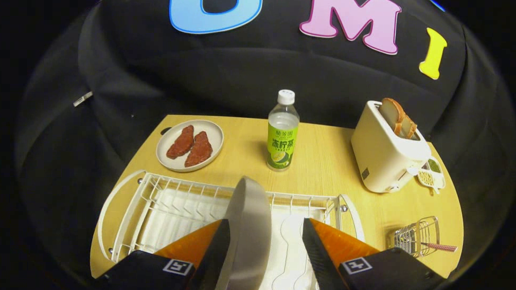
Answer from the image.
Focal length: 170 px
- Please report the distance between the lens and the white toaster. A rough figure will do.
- 304 millimetres
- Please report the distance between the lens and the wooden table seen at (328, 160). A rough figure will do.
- 429 millimetres
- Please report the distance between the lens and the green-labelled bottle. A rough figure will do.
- 318 millimetres
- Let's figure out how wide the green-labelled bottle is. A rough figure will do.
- 57 millimetres
